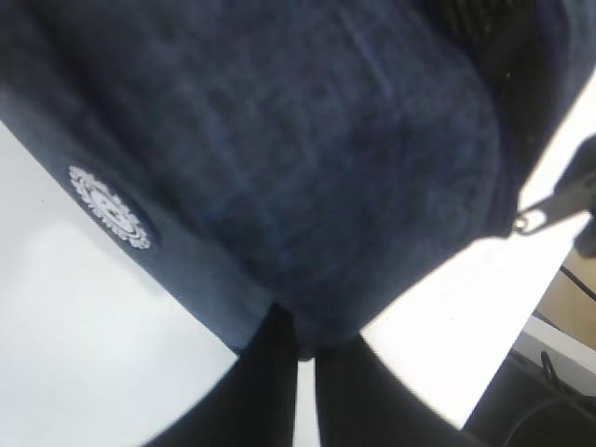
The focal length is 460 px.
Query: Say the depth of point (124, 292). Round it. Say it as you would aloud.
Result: twenty-three centimetres
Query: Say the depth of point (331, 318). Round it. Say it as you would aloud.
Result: ten centimetres
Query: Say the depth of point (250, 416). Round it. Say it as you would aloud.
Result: seven centimetres
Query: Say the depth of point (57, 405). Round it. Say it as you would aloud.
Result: twenty-two centimetres
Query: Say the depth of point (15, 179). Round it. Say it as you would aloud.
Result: twenty-two centimetres
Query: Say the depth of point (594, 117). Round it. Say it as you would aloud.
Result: twenty-nine centimetres
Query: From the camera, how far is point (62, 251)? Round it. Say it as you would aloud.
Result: twenty-three centimetres
